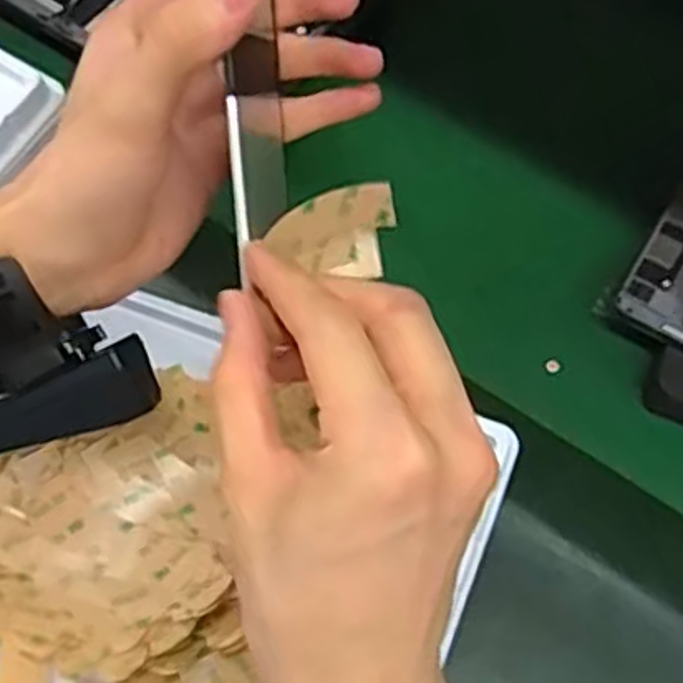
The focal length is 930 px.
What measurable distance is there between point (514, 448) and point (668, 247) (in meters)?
0.133

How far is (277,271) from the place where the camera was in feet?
0.916

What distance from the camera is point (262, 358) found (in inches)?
11.31

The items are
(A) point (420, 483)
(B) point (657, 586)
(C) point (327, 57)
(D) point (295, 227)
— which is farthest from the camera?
(B) point (657, 586)

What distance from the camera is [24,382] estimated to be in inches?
13.59

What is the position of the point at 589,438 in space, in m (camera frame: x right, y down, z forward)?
(0.121, 0.048, 0.452)

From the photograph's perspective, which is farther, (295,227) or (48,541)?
(48,541)

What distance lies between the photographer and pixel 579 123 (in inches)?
21.94

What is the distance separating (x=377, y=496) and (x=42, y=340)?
0.156 meters

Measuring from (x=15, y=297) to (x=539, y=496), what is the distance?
9.63 inches

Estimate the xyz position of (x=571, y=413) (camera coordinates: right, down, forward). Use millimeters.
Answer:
(114, 36, 457)

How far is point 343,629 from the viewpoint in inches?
9.87

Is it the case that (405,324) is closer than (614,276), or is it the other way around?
(405,324)

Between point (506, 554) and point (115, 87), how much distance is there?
0.258m

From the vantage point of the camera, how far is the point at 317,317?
0.261 metres

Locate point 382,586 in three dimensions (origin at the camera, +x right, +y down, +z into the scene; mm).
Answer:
(11, 66, 248)

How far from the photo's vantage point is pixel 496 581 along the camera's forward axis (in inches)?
16.15

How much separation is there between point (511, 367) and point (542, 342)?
21 mm

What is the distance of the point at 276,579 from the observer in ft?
0.836

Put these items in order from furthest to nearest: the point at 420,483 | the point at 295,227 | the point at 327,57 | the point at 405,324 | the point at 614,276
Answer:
1. the point at 614,276
2. the point at 327,57
3. the point at 295,227
4. the point at 405,324
5. the point at 420,483

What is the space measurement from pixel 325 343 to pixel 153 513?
18.3 cm

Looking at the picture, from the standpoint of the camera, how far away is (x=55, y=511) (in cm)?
39.4

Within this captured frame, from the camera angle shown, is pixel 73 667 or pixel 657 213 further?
pixel 657 213
